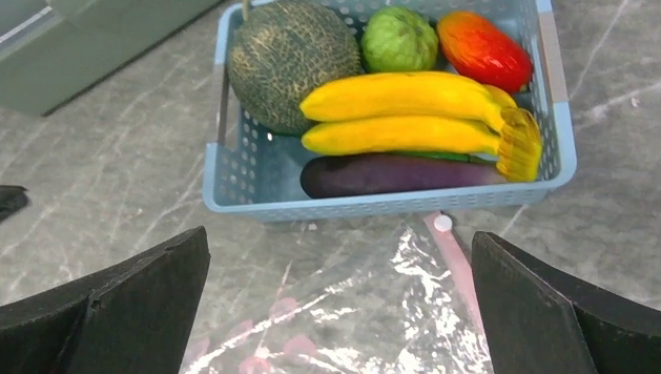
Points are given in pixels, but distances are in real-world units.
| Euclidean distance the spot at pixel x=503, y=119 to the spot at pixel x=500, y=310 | 24.4 centimeters |
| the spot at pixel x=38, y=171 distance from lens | 58.1 centimeters |
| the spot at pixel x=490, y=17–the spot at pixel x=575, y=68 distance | 9.6 centimeters |
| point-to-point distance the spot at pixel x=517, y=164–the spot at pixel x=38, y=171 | 56.0 centimeters |
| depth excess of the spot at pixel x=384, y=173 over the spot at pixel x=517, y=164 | 7.3 centimeters |
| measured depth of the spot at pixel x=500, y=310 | 11.6 centimeters |
